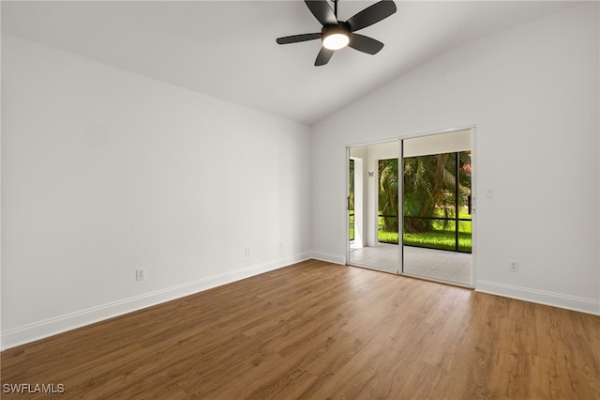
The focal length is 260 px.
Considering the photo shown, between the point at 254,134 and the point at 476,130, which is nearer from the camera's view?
the point at 476,130

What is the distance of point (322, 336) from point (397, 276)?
2.18m

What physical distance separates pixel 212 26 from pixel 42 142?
1.92m

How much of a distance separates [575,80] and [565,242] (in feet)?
6.01

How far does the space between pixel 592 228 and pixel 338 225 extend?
325 centimetres

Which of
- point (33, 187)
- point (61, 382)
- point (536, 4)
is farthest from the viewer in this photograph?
point (536, 4)

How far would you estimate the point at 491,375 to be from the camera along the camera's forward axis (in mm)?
1868

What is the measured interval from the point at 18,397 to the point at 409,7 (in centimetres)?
466

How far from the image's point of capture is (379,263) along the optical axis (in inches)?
186

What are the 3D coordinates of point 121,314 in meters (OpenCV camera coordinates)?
(-1.95, 1.24, 2.87)

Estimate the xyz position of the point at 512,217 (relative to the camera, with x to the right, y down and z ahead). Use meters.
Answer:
(2.67, 0.22, 3.32)

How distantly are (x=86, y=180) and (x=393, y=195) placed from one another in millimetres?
4198

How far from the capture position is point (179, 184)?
339cm

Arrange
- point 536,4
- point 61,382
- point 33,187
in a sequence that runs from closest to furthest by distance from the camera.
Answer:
point 61,382 → point 33,187 → point 536,4

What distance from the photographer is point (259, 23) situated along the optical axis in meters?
2.71

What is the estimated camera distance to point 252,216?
169 inches

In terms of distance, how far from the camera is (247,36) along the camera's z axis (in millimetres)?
2830

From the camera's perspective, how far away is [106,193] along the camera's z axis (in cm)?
279

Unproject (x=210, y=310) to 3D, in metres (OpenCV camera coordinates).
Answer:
(-1.01, 1.25, 2.99)

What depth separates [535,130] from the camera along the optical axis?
316 cm

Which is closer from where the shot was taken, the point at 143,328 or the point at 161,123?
the point at 143,328

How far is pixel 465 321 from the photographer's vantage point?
2.67m

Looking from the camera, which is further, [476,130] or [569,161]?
[476,130]
